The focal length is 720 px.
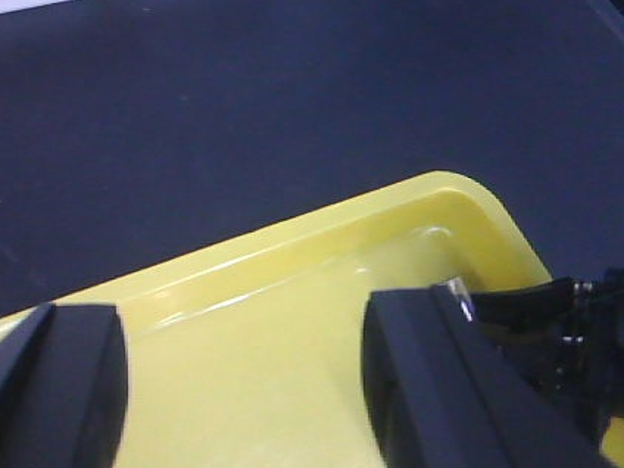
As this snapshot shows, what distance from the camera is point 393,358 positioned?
3.91 inches

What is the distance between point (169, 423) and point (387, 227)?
17.4 centimetres

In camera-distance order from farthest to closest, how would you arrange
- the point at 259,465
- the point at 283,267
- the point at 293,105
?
the point at 293,105
the point at 283,267
the point at 259,465

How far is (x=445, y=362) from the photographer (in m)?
0.099

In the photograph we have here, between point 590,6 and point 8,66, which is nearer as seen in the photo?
point 8,66

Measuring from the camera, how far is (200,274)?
1.260 feet

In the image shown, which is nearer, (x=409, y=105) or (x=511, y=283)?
(x=511, y=283)

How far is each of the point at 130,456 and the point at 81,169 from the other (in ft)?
0.553

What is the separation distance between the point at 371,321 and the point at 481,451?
0.032 metres

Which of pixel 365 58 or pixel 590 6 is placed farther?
pixel 590 6

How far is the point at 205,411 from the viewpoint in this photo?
0.389 m

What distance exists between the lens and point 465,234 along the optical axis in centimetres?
46.5

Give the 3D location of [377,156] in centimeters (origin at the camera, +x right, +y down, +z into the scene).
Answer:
(4.4, -5.2, 49.3)

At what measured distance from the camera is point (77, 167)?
1.412 ft

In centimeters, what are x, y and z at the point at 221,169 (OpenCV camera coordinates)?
(-5.7, -4.0, 45.6)

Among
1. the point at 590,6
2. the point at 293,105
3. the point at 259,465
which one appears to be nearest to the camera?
the point at 259,465

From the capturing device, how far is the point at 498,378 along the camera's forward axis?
94 mm

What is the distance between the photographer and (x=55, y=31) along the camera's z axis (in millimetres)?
468

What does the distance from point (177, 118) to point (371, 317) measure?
37.5cm

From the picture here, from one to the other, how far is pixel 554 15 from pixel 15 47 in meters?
0.427

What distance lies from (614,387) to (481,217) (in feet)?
0.481

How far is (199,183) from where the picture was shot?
0.447 meters

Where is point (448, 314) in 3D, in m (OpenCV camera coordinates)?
(0.020, 0.011, 0.110)
